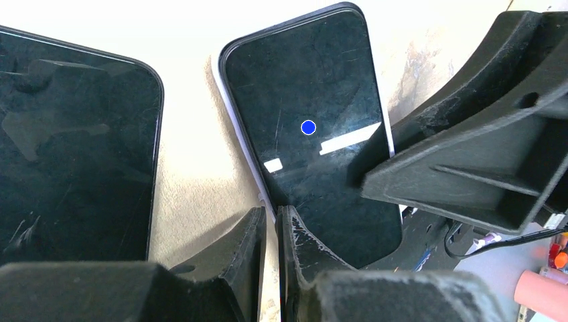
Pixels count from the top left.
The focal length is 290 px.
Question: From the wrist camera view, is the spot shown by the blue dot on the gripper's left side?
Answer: no

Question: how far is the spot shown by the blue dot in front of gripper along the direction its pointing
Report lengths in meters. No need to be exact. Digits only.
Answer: 0.03

